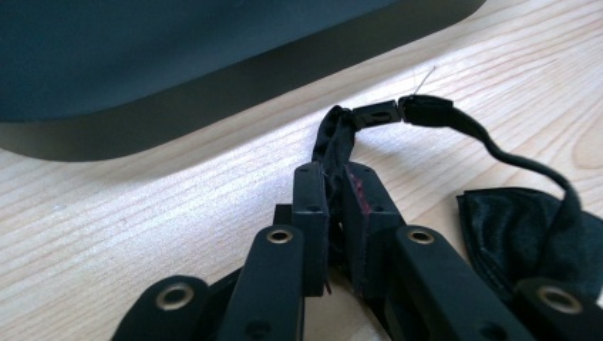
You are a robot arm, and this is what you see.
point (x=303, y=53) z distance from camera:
11.7 centimeters
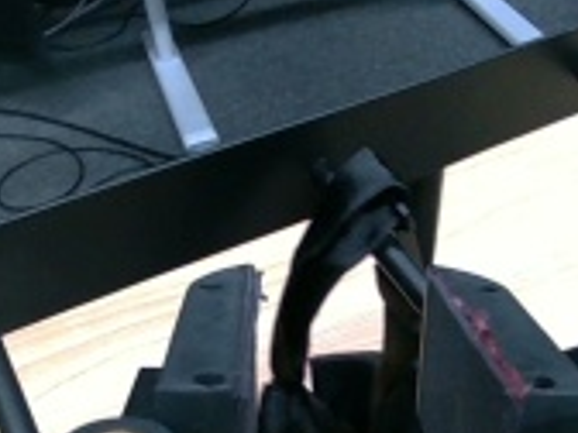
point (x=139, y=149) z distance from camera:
148.4 centimeters
